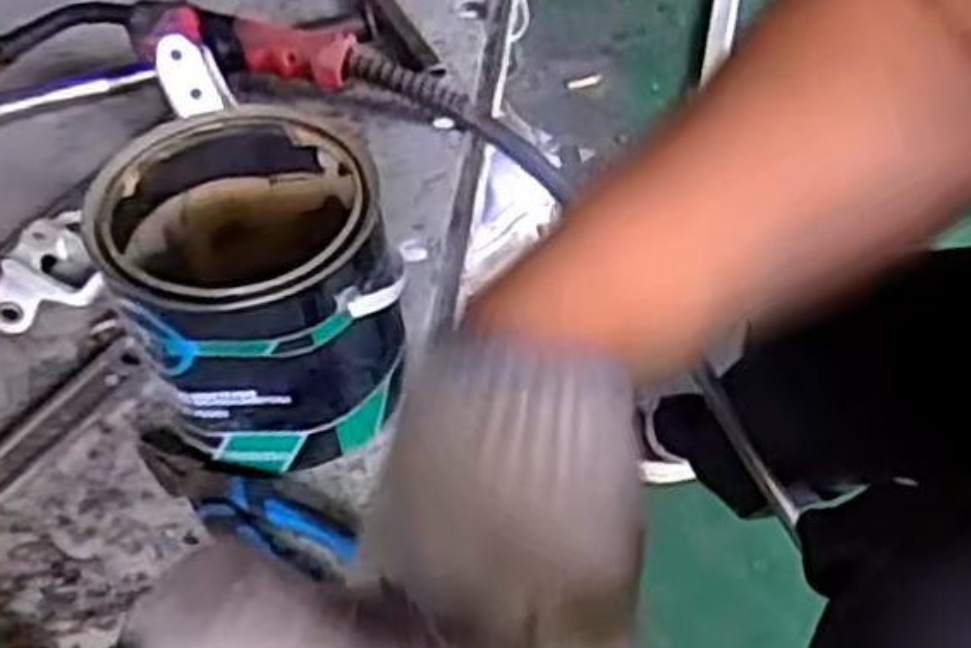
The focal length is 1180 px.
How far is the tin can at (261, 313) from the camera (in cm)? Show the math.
Edges: (249, 103), (249, 471)
True size ≈ 21.7 cm
Apparent size = 471 - 103 = 368 px
Depth = focal length * true size / apparent size = 1180 * 21.7 / 368 = 69.6 cm
